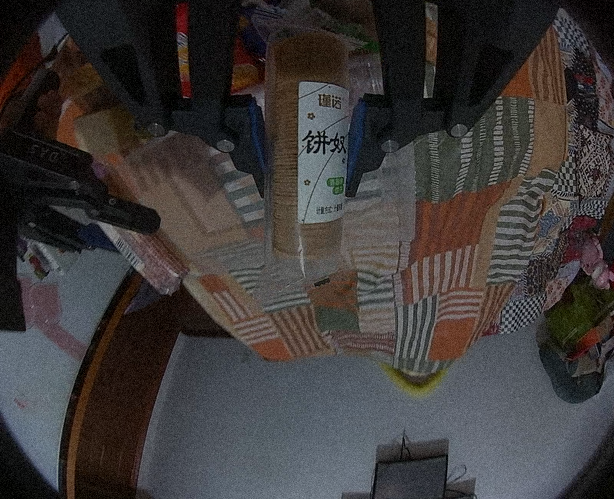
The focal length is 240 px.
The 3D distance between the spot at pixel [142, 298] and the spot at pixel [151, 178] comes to 155.8 cm.
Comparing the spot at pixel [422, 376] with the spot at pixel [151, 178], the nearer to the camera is the spot at pixel [151, 178].
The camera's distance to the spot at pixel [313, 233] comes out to 9.9 cm.
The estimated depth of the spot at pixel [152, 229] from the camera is 12.7 cm.
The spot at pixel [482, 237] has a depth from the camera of 35.3 cm.
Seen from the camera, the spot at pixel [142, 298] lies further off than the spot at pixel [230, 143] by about 129.9 cm.
